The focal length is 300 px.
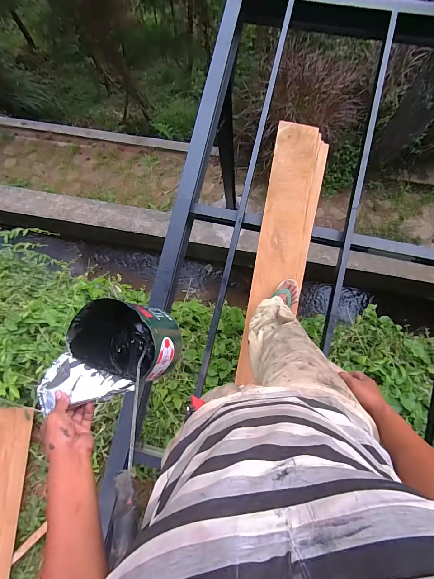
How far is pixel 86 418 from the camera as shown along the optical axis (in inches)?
22.38

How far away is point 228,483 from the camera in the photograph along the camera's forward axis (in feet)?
0.845

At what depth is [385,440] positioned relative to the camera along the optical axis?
0.520 m

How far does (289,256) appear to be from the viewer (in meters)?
1.368

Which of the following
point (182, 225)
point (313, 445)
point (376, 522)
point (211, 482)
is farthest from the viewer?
point (182, 225)

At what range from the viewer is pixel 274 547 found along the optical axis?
0.182 metres

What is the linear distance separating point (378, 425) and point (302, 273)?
2.907 feet

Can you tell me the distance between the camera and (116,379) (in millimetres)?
583

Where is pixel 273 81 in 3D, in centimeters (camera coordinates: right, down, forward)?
(28.2, -103.4, 149.0)

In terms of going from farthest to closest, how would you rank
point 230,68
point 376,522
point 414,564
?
point 230,68
point 376,522
point 414,564

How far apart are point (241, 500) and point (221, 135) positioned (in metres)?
2.322

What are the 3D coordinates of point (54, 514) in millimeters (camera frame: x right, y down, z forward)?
(-222, 309, 412)

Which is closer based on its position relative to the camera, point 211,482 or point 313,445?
point 211,482

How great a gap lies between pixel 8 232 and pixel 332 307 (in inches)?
91.13

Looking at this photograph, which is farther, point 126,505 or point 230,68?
point 230,68

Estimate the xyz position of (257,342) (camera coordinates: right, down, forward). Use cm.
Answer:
(13.2, 17.6, 99.3)

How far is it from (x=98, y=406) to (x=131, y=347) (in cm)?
108.4

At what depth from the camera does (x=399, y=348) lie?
5.787ft

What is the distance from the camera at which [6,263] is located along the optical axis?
2.250 meters

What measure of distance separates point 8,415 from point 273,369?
1538 millimetres

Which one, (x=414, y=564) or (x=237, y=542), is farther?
(x=237, y=542)

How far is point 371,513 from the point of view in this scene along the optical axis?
0.198 metres

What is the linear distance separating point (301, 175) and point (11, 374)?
1674 millimetres
